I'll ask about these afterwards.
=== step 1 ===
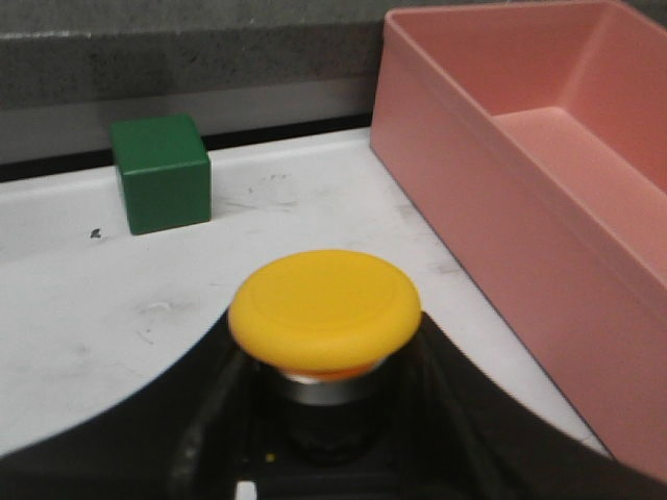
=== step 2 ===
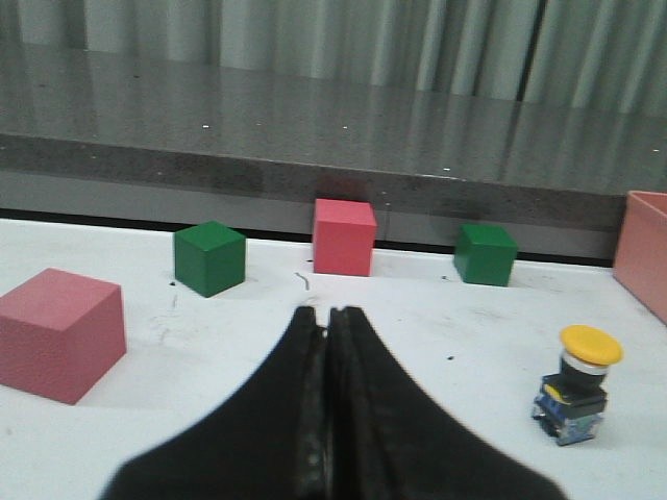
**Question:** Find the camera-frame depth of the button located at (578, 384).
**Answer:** 34.0 centimeters

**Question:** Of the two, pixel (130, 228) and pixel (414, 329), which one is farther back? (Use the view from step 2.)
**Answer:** pixel (130, 228)

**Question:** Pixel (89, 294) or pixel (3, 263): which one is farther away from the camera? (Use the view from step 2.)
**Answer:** pixel (3, 263)

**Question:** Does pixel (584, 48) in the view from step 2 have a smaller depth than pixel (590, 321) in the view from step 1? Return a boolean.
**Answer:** false

